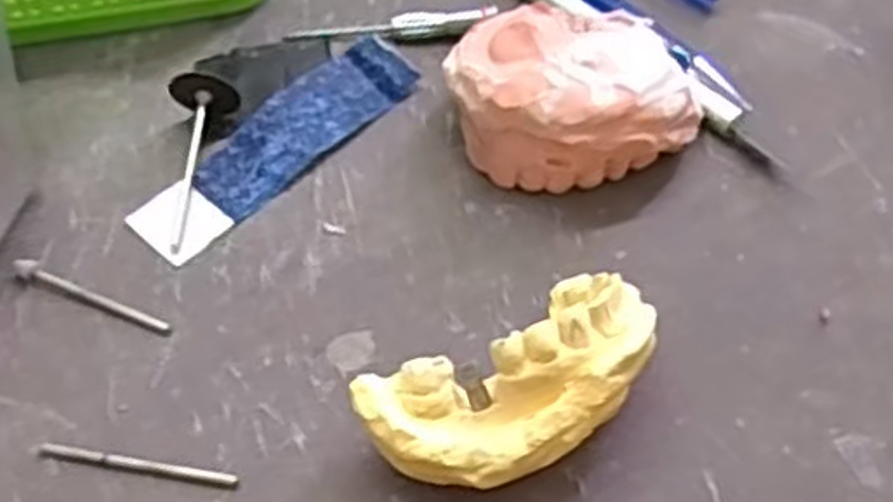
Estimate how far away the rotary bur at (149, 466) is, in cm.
23.0
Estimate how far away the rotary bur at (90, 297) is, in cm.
25.1
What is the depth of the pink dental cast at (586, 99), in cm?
26.9
